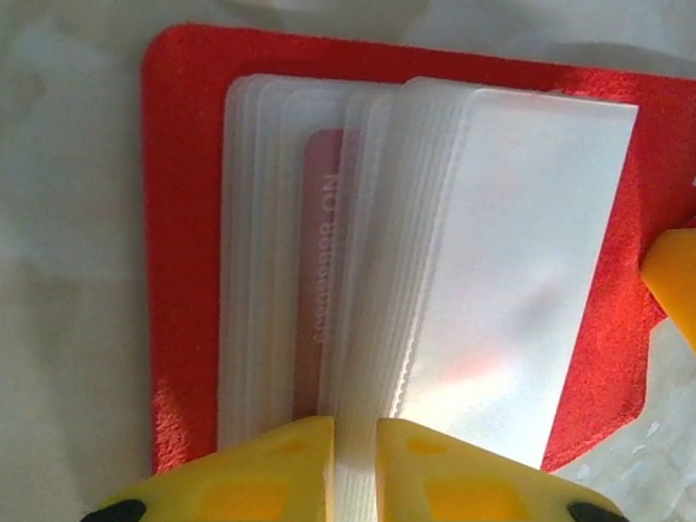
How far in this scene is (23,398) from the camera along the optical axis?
75mm

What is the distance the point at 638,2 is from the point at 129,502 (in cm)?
13.8

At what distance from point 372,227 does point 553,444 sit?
111mm

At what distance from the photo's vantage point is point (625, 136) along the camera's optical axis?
3.87 inches

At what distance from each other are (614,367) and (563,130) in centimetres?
10.4

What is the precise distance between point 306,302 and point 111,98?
39mm

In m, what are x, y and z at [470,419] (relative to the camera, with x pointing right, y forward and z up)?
(0.022, 0.100, -0.028)

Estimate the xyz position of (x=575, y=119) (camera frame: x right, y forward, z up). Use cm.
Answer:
(3.6, 8.8, 2.3)

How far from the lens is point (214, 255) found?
80 mm

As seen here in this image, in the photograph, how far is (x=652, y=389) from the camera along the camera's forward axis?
205mm

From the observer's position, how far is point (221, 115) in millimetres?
73

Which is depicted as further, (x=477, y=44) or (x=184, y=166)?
(x=477, y=44)

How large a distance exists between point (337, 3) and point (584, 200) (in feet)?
0.177

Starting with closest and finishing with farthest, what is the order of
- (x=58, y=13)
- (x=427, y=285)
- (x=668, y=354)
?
(x=58, y=13) < (x=427, y=285) < (x=668, y=354)

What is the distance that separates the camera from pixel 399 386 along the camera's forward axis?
0.285ft

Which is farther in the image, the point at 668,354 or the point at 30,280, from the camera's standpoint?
the point at 668,354

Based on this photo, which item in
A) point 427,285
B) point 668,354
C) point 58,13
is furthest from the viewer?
point 668,354

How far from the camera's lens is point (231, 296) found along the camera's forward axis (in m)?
0.083

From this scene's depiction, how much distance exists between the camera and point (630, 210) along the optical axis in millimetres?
141

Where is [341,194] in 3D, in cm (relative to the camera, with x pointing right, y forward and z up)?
(-0.1, 8.1, 1.0)

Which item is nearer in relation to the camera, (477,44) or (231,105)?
(231,105)

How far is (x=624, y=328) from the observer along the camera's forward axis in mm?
161

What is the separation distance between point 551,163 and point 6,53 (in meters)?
0.076
